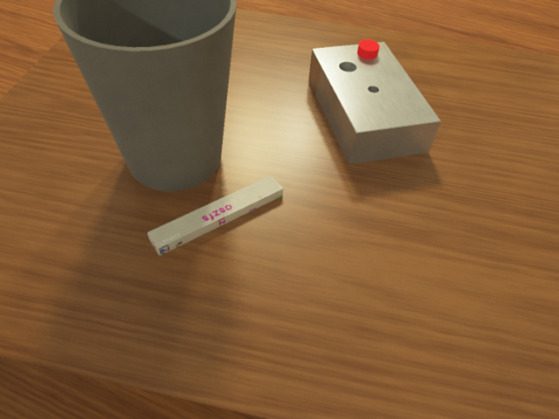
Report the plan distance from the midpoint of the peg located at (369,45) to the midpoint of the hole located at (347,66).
3 centimetres
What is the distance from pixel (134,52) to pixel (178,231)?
11 centimetres
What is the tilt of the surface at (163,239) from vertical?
89 degrees
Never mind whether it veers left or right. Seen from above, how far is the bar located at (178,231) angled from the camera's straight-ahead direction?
52 degrees
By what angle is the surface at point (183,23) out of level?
83 degrees
